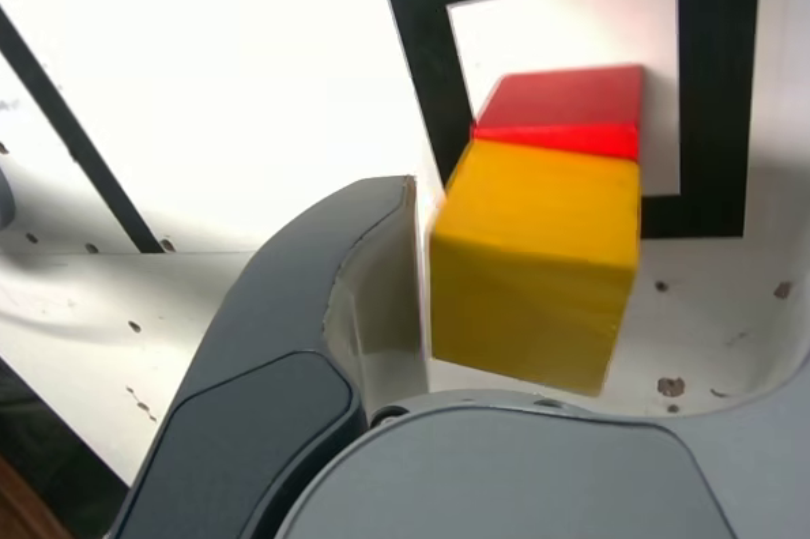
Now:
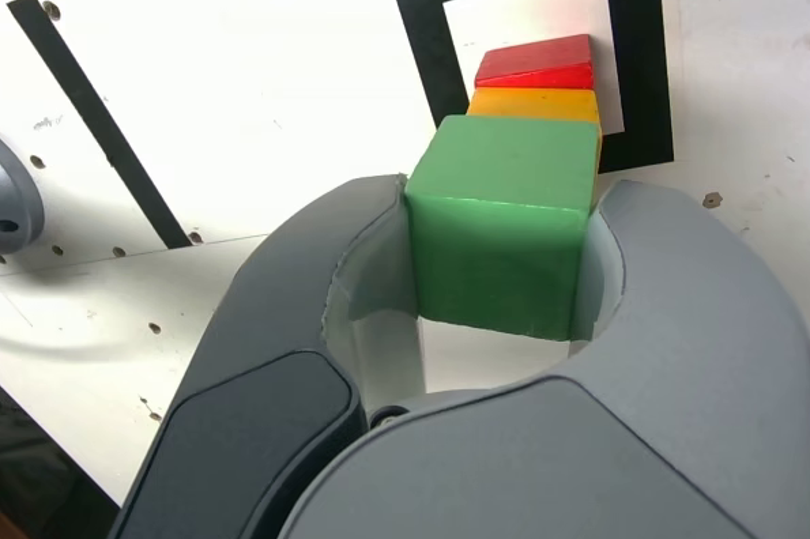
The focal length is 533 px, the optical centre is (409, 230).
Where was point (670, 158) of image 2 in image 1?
[738, 233]
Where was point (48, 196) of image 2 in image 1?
[15, 183]
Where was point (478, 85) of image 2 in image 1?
[479, 134]
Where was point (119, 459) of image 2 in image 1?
[113, 435]
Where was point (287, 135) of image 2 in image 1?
[260, 149]
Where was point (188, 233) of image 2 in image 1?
[159, 240]
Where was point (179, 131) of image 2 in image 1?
[141, 131]
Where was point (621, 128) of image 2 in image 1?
[676, 191]
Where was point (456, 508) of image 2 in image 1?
out of view
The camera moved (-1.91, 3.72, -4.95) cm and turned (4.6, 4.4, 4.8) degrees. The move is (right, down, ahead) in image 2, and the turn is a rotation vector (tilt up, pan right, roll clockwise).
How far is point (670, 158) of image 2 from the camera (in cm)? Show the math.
In image 1: (738, 233)
Lens distortion: small
Corrected for the turn = (738, 233) rotated by (-4.6, -4.4, -4.8) degrees = (685, 250)
Parallax in y = 250 - 158 = 92 px
Pixels from centre = 250 - 230 = 20 px
Depth = (focal length · move down - pixels from centre · move ahead) / parallax = (533 · 3.72 - 20 · (-4.95)) / 92 = (1982.76 - (-99)) / 92 = 2081.76 / 92 = 22.6 cm
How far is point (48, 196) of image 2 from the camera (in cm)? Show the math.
In image 1: (15, 183)
Lens distortion: small
Corrected for the turn = (15, 183) rotated by (-4.6, -4.4, -4.8) degrees = (-53, 261)
Parallax in x = -53 - 48 = -101 px
Pixels from centre = -53 - 409 = -462 px
Depth = (focal length · move right - pixels from centre · move ahead) / parallax = (533 · (-1.91) - (-462) · (-4.95)) / (-101) = (-1018.03 - 2286.9) / (-101) = -3304.93 / (-101) = 32.7 cm
